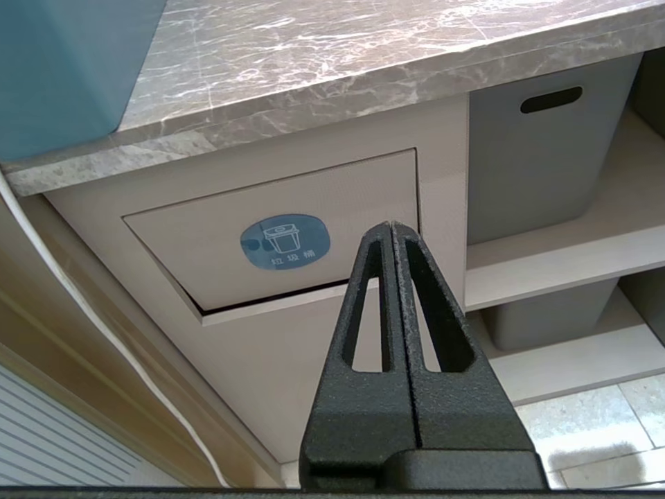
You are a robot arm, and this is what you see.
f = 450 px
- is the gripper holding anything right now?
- no, the jaws look closed and empty
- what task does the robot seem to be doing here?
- It's unclear, but the closed gripper is in front of a cabinet's trash flap, so it may be about to push it open or drop something in.
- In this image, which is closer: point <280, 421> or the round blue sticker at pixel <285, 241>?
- The round blue sticker at pixel <285, 241>.
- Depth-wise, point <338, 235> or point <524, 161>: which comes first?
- Point <338, 235>.
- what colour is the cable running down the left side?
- white
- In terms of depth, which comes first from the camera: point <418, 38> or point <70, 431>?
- Point <418, 38>.
